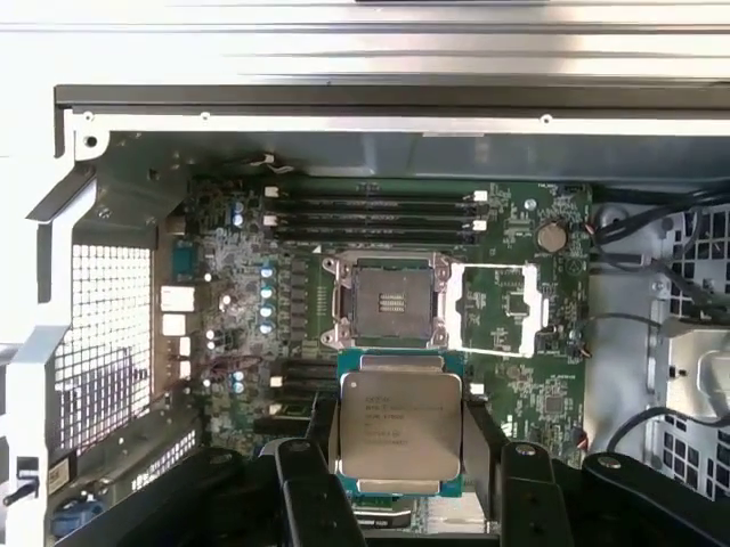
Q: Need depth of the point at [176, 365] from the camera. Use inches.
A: 12.7 inches
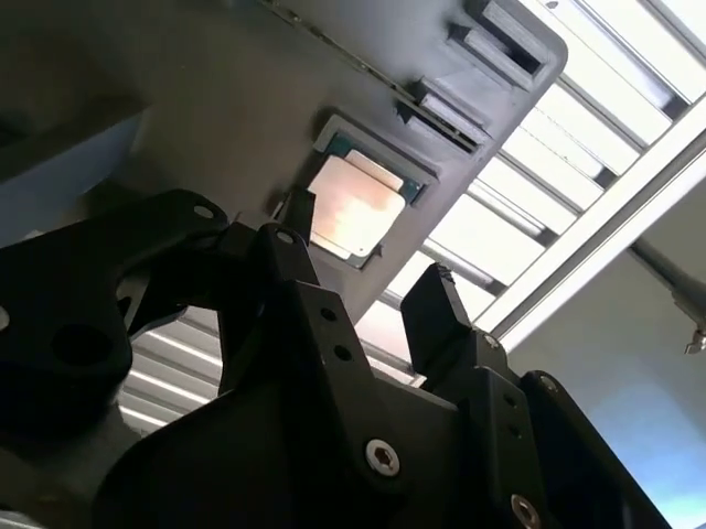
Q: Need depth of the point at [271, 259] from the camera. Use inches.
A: 4.0 inches
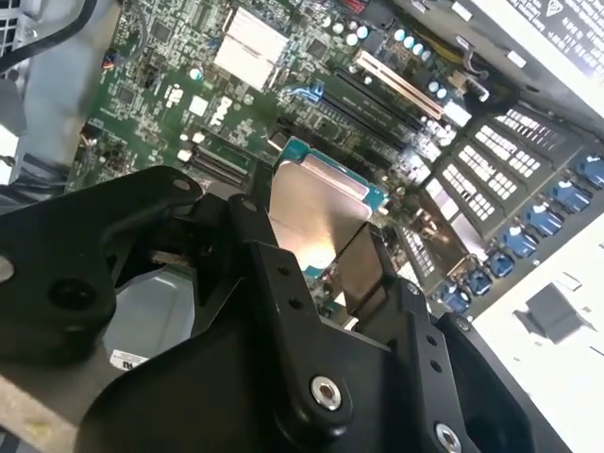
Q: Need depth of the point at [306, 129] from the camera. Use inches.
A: 12.7 inches
